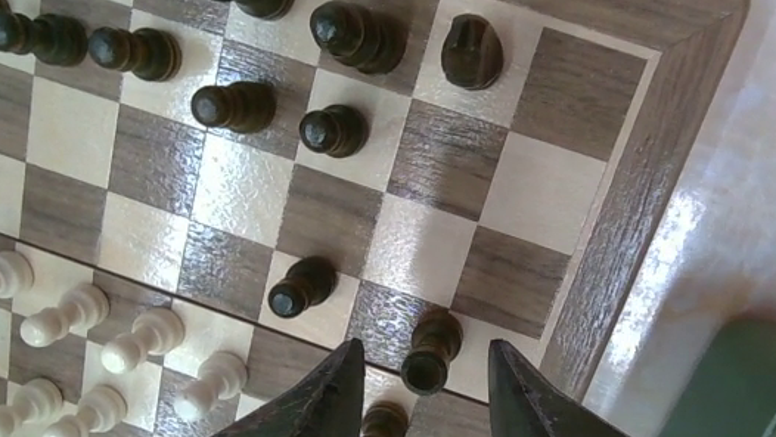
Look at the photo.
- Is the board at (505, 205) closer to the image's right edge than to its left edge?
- yes
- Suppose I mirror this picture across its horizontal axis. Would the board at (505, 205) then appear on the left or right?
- right
